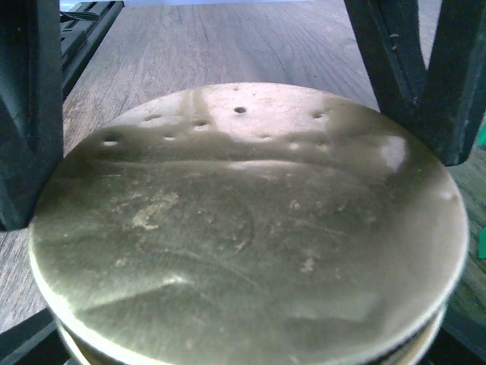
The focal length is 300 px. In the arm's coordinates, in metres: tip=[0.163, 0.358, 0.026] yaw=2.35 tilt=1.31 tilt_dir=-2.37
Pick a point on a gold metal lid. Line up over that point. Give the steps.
Gold metal lid: pixel (238, 223)
Where the gripper would land: (246, 289)
Offset right in the picture ≈ -0.003 m
Offset up in the picture ≈ -0.018 m (as if seen from straight overhead; perspective puts the point's pixel above the landing spot)
Picture right, in the arm's axes = (cos(yaw), sin(yaw)) = (cos(2.35), sin(2.35)) = (-0.703, 0.711)
Picture up, in the arm's axes = (-sin(yaw), cos(yaw)) = (-0.711, -0.703)
Move = offset right × picture right + offset up × picture up = -0.003 × (-0.703, 0.711) + (-0.018) × (-0.711, -0.703) = (0.015, 0.011) m
Goal = tip + move = (0.163, 0.358) + (0.015, 0.011) = (0.178, 0.369) m
Length of the move = √(0.015² + 0.011²) = 0.019 m
Lined up before moving (within 0.02 m)? 0.019 < 0.02, so yes
